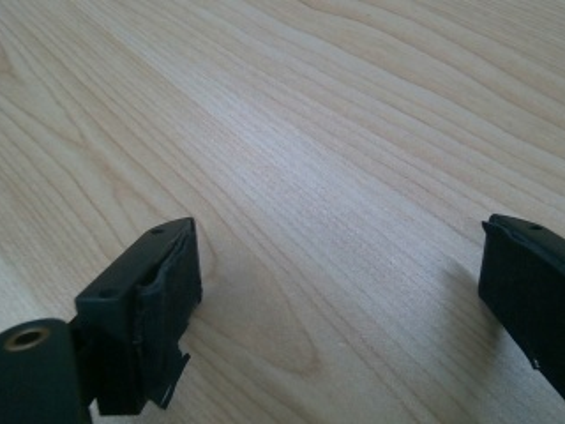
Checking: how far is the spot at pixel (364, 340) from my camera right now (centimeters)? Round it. 10 centimeters
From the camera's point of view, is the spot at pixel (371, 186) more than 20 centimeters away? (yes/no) No
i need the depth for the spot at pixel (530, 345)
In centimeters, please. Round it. 7 centimeters
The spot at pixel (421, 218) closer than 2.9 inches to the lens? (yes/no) No
